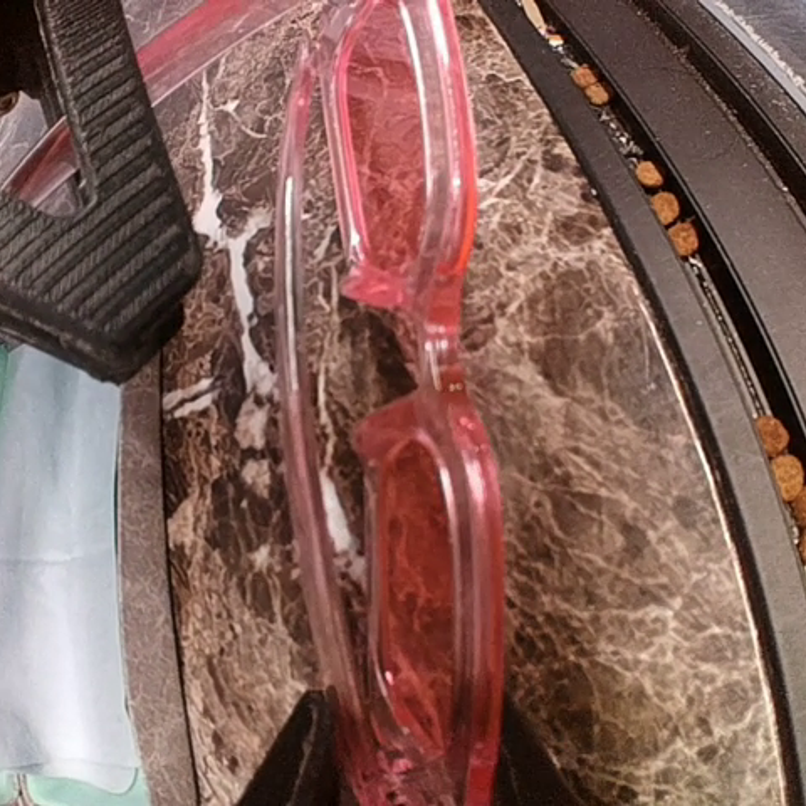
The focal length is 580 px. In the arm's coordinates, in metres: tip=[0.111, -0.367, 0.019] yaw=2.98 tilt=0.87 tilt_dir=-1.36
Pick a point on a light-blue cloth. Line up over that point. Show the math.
Light-blue cloth: at (42, 664)
Going straight down, the gripper lands at: (428, 703)
Gap right in the picture ≈ -0.119 m
Gap up in the picture ≈ -0.003 m
Picture right, in the arm's axes = (cos(yaw), sin(yaw)) = (cos(2.98), sin(2.98)) = (-0.987, 0.161)
Picture up, in the arm's axes = (-sin(yaw), cos(yaw)) = (-0.161, -0.987)
Move = gap right × picture right + gap up × picture up = -0.119 × (-0.987, 0.161) + (-0.003) × (-0.161, -0.987) = (0.118, -0.016) m
Target = tip + move = (0.111, -0.367) + (0.118, -0.016) = (0.229, -0.383) m
Distance to move = √(0.118² + (-0.016)²) = 0.119 m
Lined up already (within 0.02 m)? 0.119 ≥ 0.02, so no
